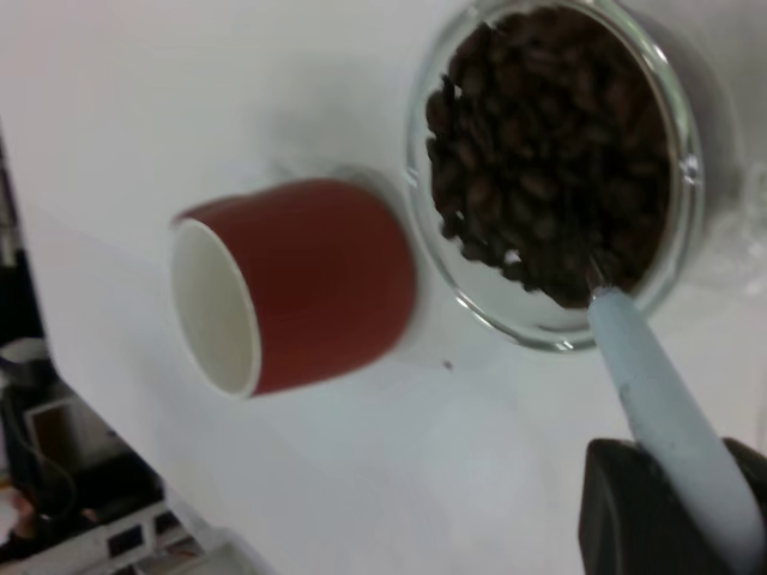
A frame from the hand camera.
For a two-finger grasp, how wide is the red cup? I'd say 4.4 in.
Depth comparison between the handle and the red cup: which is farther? The red cup, it's more distant.
